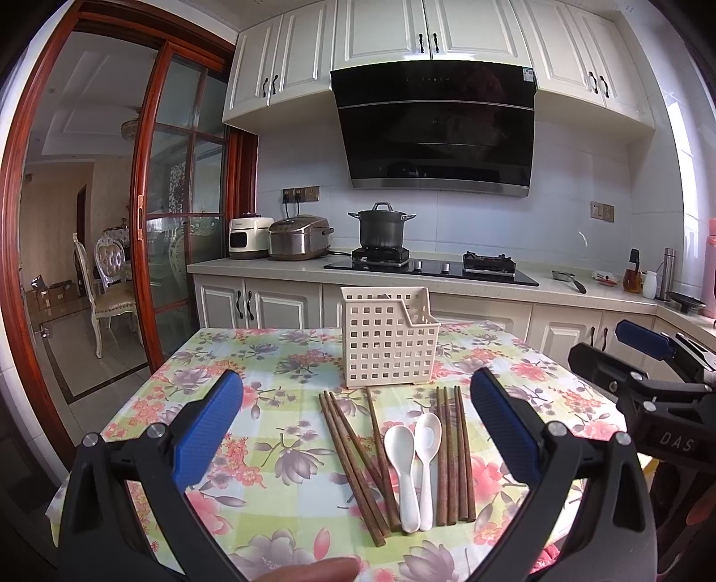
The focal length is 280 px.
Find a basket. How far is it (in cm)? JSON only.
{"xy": [391, 330], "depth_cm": 40.0}
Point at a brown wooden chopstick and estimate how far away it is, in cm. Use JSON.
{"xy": [391, 508], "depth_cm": 19.7}
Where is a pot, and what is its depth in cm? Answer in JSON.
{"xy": [381, 227], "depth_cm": 110.5}
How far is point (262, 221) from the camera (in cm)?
137.0
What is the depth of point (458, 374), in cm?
46.2
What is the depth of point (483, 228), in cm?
128.5
